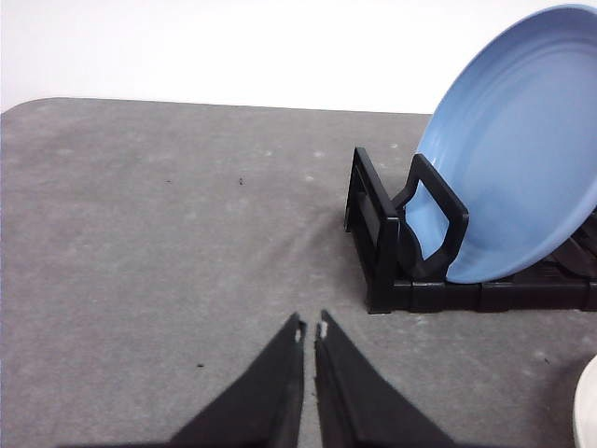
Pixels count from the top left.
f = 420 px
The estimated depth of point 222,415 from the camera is 7.5 centimeters.
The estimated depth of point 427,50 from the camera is 67.2 centimeters.
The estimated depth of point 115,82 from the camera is 68.2 centimeters.
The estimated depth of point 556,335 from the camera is 29.7 centimeters.
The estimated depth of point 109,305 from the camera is 29.2 centimeters.
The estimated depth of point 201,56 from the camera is 66.5 centimeters.
